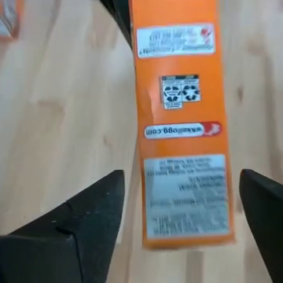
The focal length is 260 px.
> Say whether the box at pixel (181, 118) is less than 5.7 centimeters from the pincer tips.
Yes.
